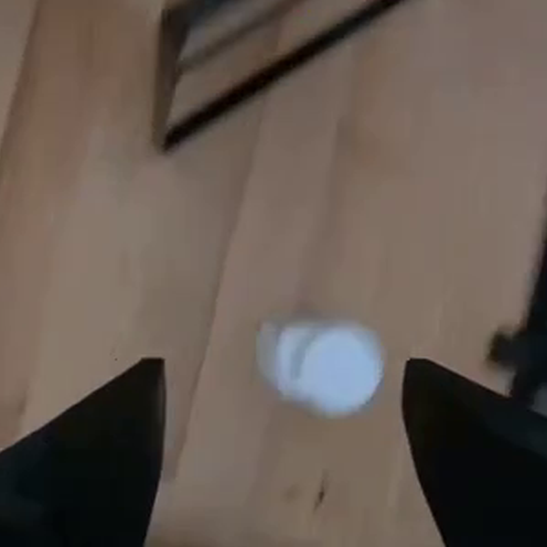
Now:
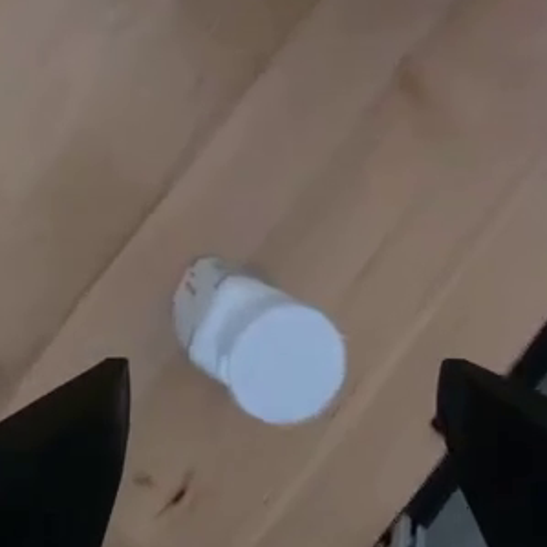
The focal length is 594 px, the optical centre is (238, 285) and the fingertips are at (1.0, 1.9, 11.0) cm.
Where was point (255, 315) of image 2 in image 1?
[305, 350]
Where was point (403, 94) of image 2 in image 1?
[349, 149]
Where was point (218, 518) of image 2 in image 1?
[357, 500]
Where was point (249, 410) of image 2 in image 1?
[328, 409]
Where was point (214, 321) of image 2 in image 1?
[284, 363]
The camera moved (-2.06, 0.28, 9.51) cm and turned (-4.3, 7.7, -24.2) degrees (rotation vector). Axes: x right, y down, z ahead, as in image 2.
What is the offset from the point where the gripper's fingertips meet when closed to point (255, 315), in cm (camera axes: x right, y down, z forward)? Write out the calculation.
Match in image 1: (305, 350)
Lens distortion: small
With the camera's turn undone = (305, 350) rotated by (4.3, -7.7, 24.2) degrees = (204, 311)
Parallax in x = 204 - 255 = -51 px
Pixels from centre = 204 - 238 = -34 px
Depth = (focal length * move right - pixels from centre * move ahead) / parallax = (594 * (-2.06) - (-34) * 9.51) / (-51) = (-1223.64 - (-323.34)) / (-51) = -900.3 / (-51) = 17.7 cm
Right of the camera = (x - centre x) * depth / focal length = (255 - 238) * 17.7 / 594 = 0.5 cm
Down from the camera = (y - centre y) * depth / focal length = (315 - 285) * 17.7 / 594 = 0.9 cm
Offset = (right, down, depth) - fingertips = (0.5, 0.9, 17.7) - (1.0, 1.9, 11.0) = (-0.5, -1.0, 6.7) cm
Between the fingers? no
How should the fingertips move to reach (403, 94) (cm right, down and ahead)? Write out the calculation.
Match in image 1: (349, 149)
Lens distortion: small
With the camera's turn undone = (349, 149) rotated by (4.3, -7.7, 24.2) degrees = (326, 147)
Parallax in x = 326 - 403 = -77 px
Pixels from centre = 326 - 238 = 88 px
Depth = (focal length * move right - pixels from centre * move ahead) / parallax = (594 * (-2.06) - 88 * 9.51) / (-77) = (-1223.64 - 836.88) / (-77) = -2060.52 / (-77) = 26.8 cm
Right of the camera = (x - centre x) * depth / focal length = (403 - 238) * 26.8 / 594 = 7.4 cm
Down from the camera = (y - centre y) * depth / focal length = (94 - 285) * 26.8 / 594 = -8.6 cm
Offset = (right, down, depth) - fingertips = (7.4, -8.6, 26.8) - (1.0, 1.9, 11.0) = (6.4, -10.5, 15.8) cm
Between the fingers? no
